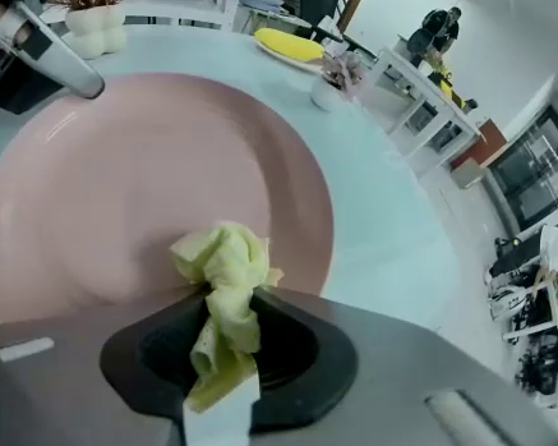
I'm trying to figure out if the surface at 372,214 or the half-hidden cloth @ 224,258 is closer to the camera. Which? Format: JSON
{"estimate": "half-hidden cloth @ 224,258"}
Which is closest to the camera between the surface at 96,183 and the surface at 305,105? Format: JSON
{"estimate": "surface at 96,183"}
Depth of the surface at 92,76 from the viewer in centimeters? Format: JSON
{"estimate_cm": 8}
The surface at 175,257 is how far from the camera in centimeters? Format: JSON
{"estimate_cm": 11}
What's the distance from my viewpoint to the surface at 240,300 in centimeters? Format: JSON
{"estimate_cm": 9}
